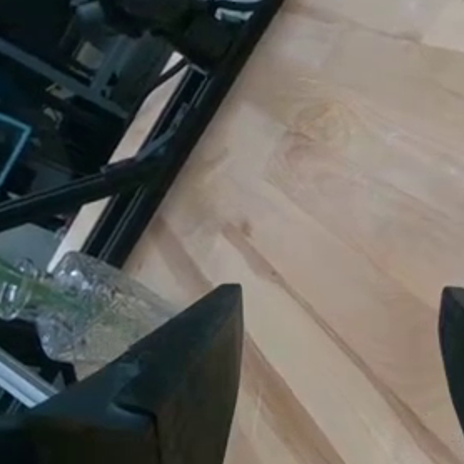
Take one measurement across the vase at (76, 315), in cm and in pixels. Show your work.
True span ≈ 7.9 cm
Edges: (50, 356), (110, 266)
Span in pixels = √((110 − 50)² + (356 − 266)²) = 108 px
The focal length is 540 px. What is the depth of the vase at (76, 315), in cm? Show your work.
Distance from the camera = focal length × true span ÷ span in pixels = 540 × 7.9 ÷ 108 = 39.5 cm
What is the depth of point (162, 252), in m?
0.518
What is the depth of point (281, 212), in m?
0.410
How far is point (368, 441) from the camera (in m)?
0.285
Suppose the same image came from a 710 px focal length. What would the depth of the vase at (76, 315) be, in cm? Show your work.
Distance from the camera = focal length × true span ÷ span in pixels = 710 × 7.9 ÷ 108 = 51.9 cm
